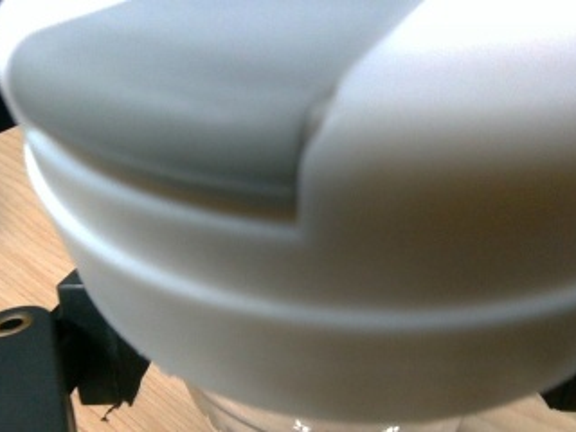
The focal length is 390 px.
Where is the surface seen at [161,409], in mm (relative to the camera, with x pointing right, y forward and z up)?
(-58, 177, -88)

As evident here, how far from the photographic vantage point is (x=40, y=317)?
6.7 centimetres

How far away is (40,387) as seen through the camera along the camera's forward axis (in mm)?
54

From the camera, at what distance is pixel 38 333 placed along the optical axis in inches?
2.48

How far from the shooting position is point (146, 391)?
0.183 m

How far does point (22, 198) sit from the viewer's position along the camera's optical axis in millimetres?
320

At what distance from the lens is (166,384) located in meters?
0.185

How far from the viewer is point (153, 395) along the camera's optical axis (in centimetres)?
18.2

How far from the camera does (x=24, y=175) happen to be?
1.141 ft

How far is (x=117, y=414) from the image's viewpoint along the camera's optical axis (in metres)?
0.177
